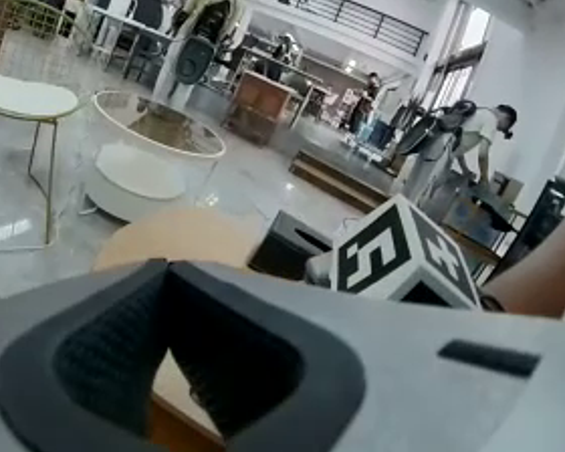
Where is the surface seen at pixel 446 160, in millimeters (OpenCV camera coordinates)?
(1457, -479, 2724)

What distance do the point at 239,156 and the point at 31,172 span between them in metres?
2.185

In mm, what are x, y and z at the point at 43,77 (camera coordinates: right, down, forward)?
(-2121, -1237, 1953)

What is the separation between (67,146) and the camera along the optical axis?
4.632 feet

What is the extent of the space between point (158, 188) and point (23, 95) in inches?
25.01

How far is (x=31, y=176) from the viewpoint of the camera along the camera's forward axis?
3.469 ft

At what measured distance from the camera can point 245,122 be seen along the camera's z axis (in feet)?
12.678

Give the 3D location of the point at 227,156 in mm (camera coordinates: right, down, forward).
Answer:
(-510, -649, 2882)

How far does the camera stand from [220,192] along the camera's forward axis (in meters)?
2.121

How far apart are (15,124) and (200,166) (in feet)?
4.057

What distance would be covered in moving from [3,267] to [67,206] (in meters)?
0.444

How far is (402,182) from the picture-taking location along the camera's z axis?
4028mm

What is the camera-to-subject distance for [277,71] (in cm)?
420.3

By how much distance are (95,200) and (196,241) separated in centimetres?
79.1

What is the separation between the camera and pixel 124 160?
109.5cm

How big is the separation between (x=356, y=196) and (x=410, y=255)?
3.563 meters

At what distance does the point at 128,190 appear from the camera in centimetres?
110.1

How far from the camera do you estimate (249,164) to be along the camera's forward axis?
301.1 centimetres

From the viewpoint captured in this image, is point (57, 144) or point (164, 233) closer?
point (164, 233)
